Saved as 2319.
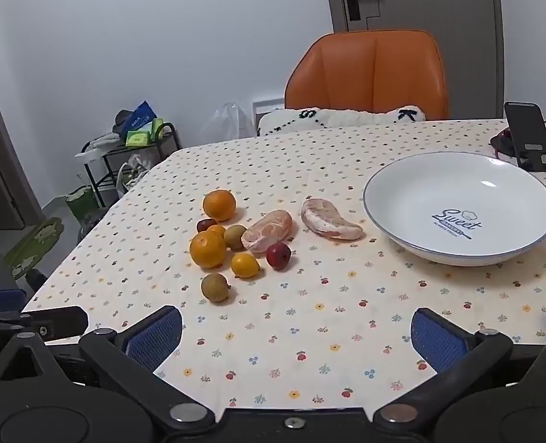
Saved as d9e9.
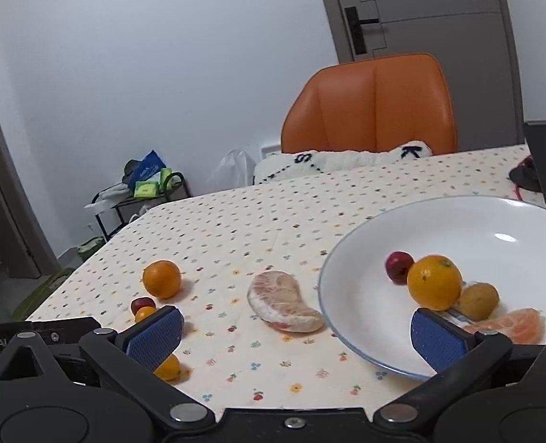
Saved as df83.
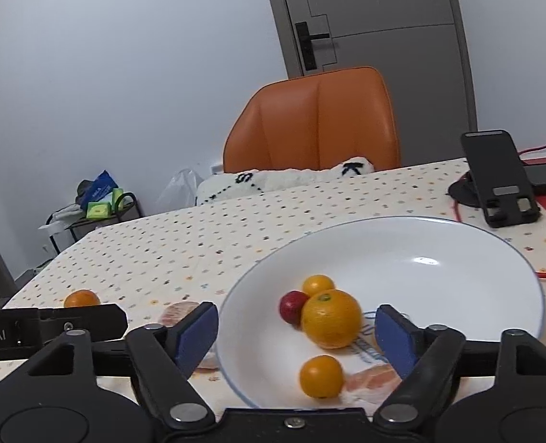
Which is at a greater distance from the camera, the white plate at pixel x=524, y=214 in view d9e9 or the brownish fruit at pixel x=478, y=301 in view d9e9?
white plate
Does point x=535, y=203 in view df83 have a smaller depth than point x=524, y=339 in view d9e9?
No
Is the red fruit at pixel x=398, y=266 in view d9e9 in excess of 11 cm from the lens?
Yes
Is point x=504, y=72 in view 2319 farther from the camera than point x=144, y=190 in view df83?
No
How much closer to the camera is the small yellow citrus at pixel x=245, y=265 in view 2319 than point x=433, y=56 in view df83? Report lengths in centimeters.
111.8
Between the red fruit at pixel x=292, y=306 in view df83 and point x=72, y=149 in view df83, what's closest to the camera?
red fruit at pixel x=292, y=306 in view df83
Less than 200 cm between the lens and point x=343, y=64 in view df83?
Yes
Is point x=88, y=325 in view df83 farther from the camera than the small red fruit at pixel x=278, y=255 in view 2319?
No
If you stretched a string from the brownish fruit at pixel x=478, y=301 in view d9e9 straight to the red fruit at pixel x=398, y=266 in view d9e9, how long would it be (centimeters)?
7.4
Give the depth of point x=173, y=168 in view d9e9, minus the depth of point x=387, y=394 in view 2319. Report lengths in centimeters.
187.9
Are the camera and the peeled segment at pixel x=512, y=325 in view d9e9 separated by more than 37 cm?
No
